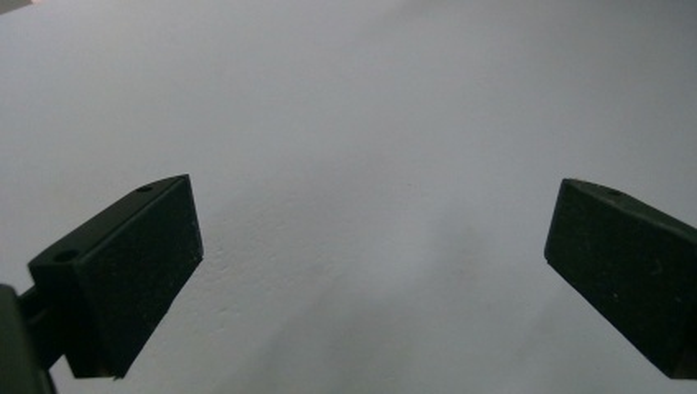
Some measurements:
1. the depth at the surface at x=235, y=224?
16.4 cm
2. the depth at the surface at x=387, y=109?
20.3 cm
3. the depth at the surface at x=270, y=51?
24.5 cm
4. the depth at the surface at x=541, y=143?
18.1 cm
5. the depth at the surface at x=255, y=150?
19.0 cm
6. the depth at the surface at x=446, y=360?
12.5 cm
